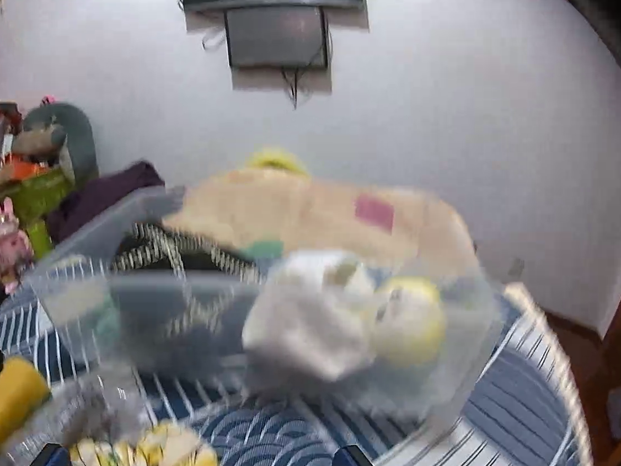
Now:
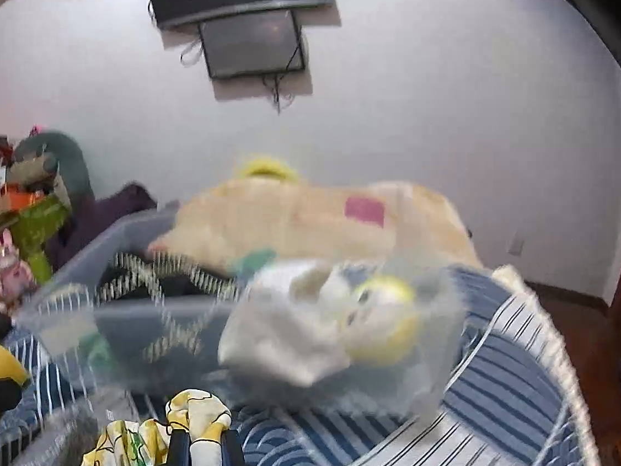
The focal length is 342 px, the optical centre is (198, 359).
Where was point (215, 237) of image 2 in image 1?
[222, 223]
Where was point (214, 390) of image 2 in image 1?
[230, 375]
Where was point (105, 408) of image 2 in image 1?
[114, 385]
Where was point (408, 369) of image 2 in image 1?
[431, 373]
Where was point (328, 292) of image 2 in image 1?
[355, 286]
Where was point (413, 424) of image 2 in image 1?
[430, 428]
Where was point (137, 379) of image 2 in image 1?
[147, 357]
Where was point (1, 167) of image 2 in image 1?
[8, 135]
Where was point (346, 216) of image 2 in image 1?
[355, 216]
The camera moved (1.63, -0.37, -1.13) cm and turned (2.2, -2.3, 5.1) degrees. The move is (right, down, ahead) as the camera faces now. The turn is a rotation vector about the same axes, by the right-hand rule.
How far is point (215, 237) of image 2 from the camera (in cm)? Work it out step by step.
In image 1: (222, 223)
Lens distortion: too large to triangulate
Estimated depth ~ 64.9 cm
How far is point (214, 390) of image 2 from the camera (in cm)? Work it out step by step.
In image 1: (230, 375)
Lens distortion: small
With the camera's turn undone = (230, 375) rotated by (-2.2, 2.3, -5.1) degrees = (246, 385)
Parallax in x = 246 - 214 = 32 px
Pixels from centre = 246 - 198 = 48 px
Depth = (focal length * move right - pixels from centre * move ahead) / parallax = (342 * 1.63 - 48 * (-1.13)) / 32 = (557.46 - (-54.24)) / 32 = 611.7 / 32 = 19.1 cm
